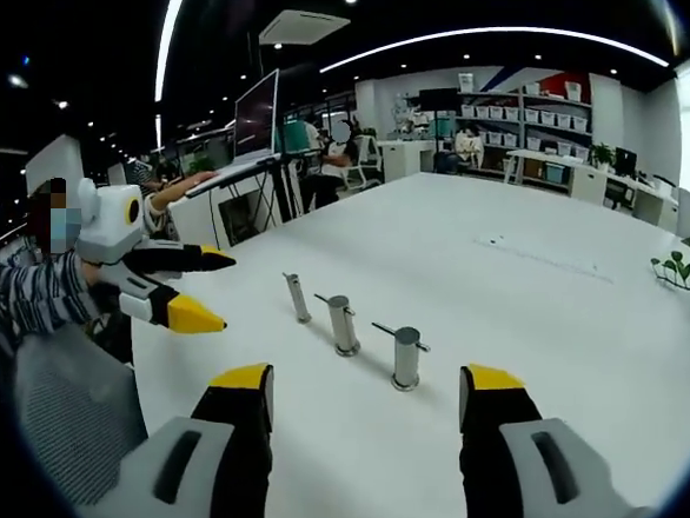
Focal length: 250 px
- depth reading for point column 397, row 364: 7.5 inches
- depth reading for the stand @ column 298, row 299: 11.3 inches
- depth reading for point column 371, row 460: 5.6 inches
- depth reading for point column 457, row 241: 17.3 inches
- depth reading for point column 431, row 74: 157.4 inches
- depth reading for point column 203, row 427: 2.2 inches
